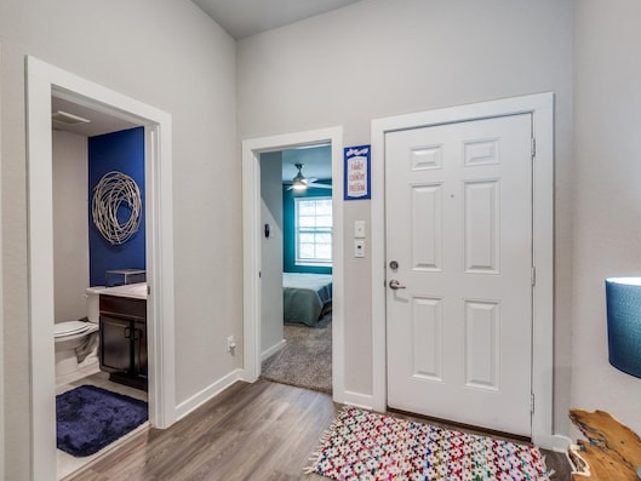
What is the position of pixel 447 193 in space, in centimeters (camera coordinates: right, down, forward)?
(82, -31, 204)

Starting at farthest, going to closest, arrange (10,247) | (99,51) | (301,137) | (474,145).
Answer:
(301,137) → (474,145) → (99,51) → (10,247)

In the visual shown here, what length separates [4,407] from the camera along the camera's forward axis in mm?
1305

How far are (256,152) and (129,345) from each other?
1.85m

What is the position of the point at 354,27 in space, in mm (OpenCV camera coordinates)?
(245, -1537, 2258)

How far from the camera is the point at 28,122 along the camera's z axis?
1.35 metres

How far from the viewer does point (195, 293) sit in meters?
2.30

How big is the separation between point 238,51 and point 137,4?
947 millimetres

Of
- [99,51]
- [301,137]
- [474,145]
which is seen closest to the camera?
[99,51]

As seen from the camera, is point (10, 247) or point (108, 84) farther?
point (108, 84)

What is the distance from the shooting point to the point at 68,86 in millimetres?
1502

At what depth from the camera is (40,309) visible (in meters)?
1.41

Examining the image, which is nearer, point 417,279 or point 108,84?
point 108,84

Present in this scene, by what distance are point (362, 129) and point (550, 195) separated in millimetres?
1223

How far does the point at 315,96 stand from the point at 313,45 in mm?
396

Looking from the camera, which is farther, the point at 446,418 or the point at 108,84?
the point at 446,418

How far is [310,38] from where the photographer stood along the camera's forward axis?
239 centimetres

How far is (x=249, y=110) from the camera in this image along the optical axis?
2.63 m

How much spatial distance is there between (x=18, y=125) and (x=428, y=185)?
2136 millimetres

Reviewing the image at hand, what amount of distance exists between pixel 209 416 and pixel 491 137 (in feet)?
8.55

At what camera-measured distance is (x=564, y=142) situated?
179cm

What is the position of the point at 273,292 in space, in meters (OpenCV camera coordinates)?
(-0.50, 0.54, 3.34)

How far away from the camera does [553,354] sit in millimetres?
1842
